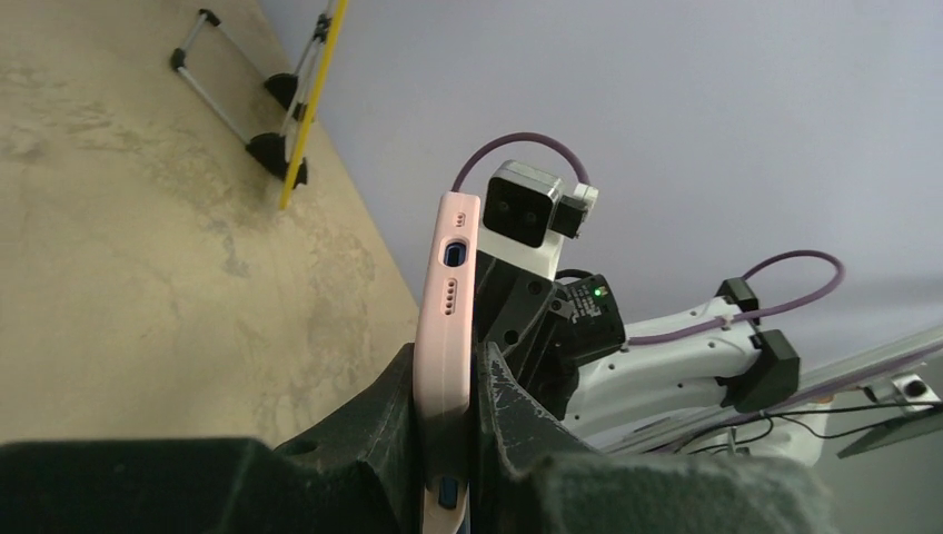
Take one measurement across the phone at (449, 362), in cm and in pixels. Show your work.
True size ~ 1.2 cm
Edges: (414, 361), (471, 363)
Size in the image = sqrt((471 - 414)**2 + (363 - 361)**2) = 57 px
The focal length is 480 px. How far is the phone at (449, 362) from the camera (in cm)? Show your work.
Depth = focal length * true size / size in the image = 480 * 1.2 / 57 = 10.1 cm
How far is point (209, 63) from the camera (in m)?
0.51
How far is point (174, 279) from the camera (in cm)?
34.3
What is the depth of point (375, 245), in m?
0.72
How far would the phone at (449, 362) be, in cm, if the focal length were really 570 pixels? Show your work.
Depth = focal length * true size / size in the image = 570 * 1.2 / 57 = 12.0 cm
